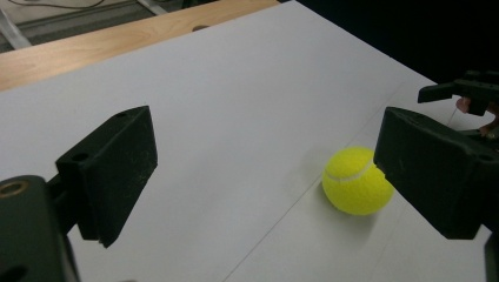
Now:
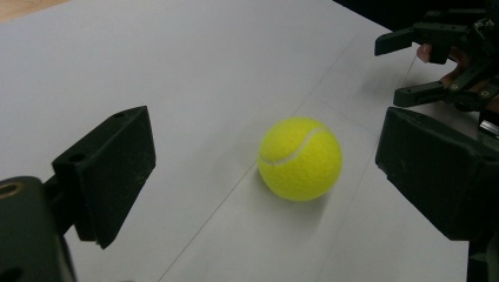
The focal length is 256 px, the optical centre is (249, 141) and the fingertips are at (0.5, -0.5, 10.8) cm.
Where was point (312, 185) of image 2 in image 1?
[370, 200]
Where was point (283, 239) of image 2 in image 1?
[339, 244]
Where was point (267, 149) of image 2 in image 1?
[334, 169]
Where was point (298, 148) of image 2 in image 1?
[361, 170]
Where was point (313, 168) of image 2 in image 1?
[373, 187]
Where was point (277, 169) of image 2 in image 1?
[342, 185]
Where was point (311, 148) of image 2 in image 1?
[372, 171]
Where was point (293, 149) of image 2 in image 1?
[358, 170]
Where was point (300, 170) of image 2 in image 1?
[362, 188]
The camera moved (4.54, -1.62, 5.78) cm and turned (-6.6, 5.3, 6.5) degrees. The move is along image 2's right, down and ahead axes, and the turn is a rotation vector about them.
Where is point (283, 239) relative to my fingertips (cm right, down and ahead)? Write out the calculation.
Match in image 1: (339, 244)
Lens distortion: small
With the camera's turn undone = (339, 244) rotated by (6.6, -5.3, -6.5) degrees = (319, 200)
Shift in y = 200 − 239 = -39 px
Pixels from centre = 200 − 141 = 59 px
Depth = (focal length × move down − pixels from centre × move ahead) ÷ shift = (256 × (-1.62) − 59 × 5.78) ÷ (-39) = (-414.72 − 341.02) ÷ (-39) = -755.74 ÷ (-39) = 19.4 cm
Right of the camera = (x − centre x) × depth ÷ focal length = (283 − 249) × 19.4 ÷ 256 = 2.6 cm
Down from the camera = (y − centre y) × depth ÷ focal length = (239 − 141) × 19.4 ÷ 256 = 7.4 cm
Offset = (right, down, depth) − fingertips = (2.6, 7.4, 19.4) − (0.5, -0.5, 10.8) = (2.1, 7.9, 8.6) cm
Would closing now pinch that exact spot? no
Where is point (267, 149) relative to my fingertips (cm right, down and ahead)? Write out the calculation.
Match in image 1: (334, 169)
Lens distortion: small
With the camera's turn undone = (334, 169) rotated by (6.6, -5.3, -6.5) degrees = (309, 131)
Shift in x = 309 − 267 = 42 px
Pixels from centre = 309 − 249 = 60 px
Depth = (focal length × move right − pixels from centre × move ahead) ÷ shift = (256 × 4.54 − 60 × 5.78) ÷ 42 = (1162.24 − 346.8) ÷ 42 = 815.44 ÷ 42 = 19.4 cm
Right of the camera = (x − centre x) × depth ÷ focal length = (267 − 249) × 19.4 ÷ 256 = 1.4 cm
Down from the camera = (y − centre y) × depth ÷ focal length = (149 − 141) × 19.4 ÷ 256 = 0.6 cm
Offset = (right, down, depth) − fingertips = (1.4, 0.6, 19.4) − (0.5, -0.5, 10.8) = (0.9, 1.1, 8.6) cm
Would closing now pinch that exact spot? no
